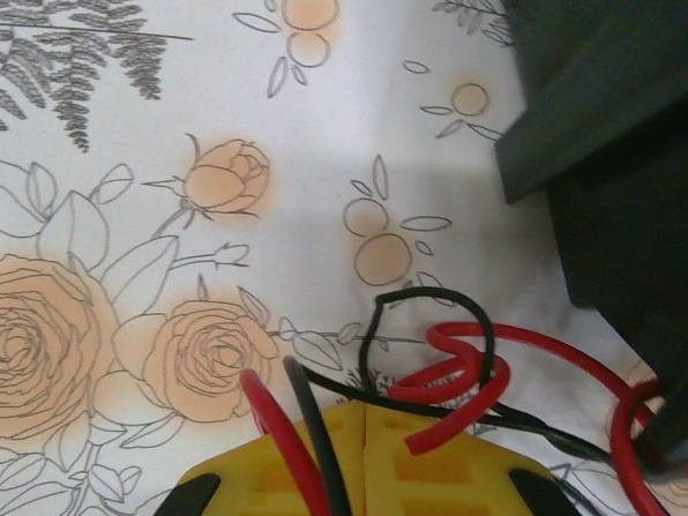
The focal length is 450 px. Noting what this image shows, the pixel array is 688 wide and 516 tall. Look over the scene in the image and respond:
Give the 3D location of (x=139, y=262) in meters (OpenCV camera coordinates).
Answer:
(-0.045, 0.001, 0.099)

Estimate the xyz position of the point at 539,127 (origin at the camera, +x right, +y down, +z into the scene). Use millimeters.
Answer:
(35, -23, 80)

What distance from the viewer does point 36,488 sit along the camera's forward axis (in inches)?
3.70

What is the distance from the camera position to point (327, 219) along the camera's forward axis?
0.327 feet

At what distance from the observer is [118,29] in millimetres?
104

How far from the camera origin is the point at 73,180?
10.1 centimetres

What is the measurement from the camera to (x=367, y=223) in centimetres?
10.0

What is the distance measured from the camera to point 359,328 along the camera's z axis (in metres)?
0.097

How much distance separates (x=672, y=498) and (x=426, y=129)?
0.096 meters

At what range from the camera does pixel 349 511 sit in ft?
0.182

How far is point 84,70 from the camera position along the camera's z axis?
103 millimetres

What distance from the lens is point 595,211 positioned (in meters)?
0.083

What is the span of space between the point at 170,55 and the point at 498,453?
0.106 metres

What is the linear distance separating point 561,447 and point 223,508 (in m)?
0.072

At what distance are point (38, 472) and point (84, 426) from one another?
13 mm

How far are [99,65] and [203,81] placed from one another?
0.024 metres

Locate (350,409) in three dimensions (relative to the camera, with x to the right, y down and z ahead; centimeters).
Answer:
(0.1, 2.9, 8.5)

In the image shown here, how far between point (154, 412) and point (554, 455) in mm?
86
